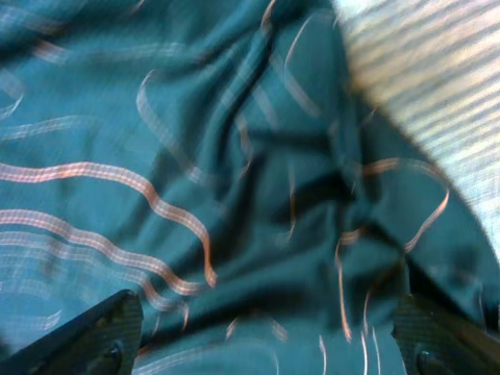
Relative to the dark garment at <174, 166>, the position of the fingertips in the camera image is lower.
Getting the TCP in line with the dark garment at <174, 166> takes 4.1 cm to the left and 1.8 cm up.
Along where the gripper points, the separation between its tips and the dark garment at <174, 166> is 6.5 cm.
